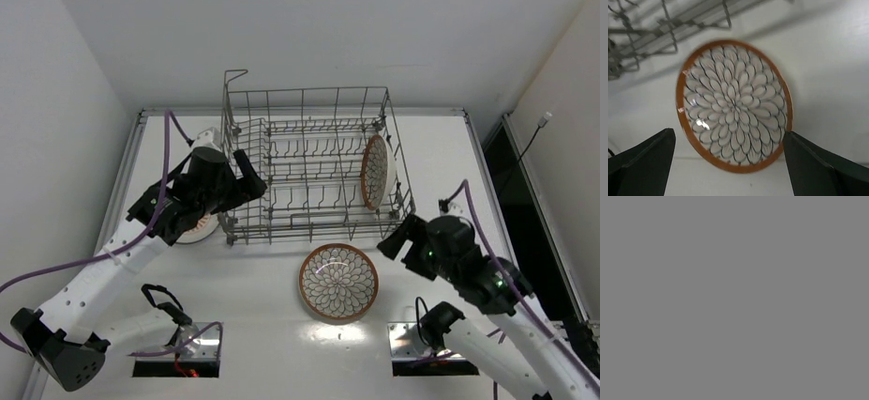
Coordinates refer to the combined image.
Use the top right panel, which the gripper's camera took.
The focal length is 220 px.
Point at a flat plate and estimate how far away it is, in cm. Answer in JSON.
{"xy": [734, 105], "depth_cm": 35.4}
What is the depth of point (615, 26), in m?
0.479
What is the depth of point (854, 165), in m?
0.085
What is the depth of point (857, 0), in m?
0.240
